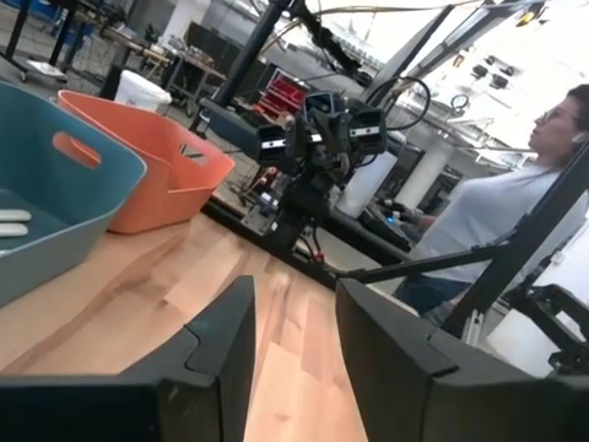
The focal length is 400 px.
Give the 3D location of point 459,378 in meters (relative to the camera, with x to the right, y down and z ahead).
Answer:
(0.024, 0.023, 0.059)

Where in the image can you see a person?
(503,210)

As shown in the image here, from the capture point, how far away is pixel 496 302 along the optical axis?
79.0cm

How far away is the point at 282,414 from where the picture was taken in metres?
0.371

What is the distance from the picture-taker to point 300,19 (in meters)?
1.164

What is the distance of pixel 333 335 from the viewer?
0.582 metres

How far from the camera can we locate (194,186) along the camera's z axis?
27.39 inches

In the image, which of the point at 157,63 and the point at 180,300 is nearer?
the point at 180,300

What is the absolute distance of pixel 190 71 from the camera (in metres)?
4.900

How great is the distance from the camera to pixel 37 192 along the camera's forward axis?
42.1 centimetres

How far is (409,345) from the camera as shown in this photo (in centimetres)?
7.0

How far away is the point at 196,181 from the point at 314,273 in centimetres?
27.3

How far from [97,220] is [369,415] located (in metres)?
0.325

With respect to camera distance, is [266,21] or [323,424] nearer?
[323,424]

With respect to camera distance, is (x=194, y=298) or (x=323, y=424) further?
(x=194, y=298)

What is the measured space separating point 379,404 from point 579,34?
5.010 meters

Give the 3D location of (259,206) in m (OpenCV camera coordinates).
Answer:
(-0.077, -0.030, 0.855)

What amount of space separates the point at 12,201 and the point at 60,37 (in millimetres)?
4879
